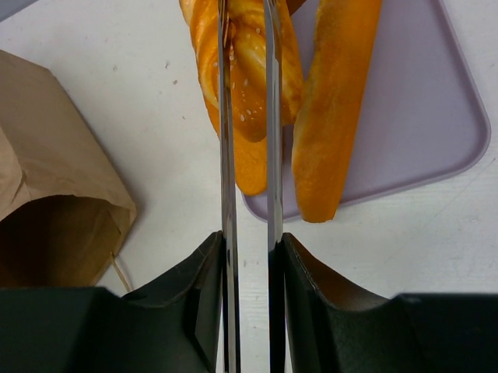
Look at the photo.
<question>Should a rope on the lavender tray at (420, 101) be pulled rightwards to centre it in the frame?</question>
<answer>No.</answer>
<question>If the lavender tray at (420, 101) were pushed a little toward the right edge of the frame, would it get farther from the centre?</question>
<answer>Yes.</answer>
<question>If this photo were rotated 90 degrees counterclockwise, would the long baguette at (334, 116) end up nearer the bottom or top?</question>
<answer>Top.</answer>
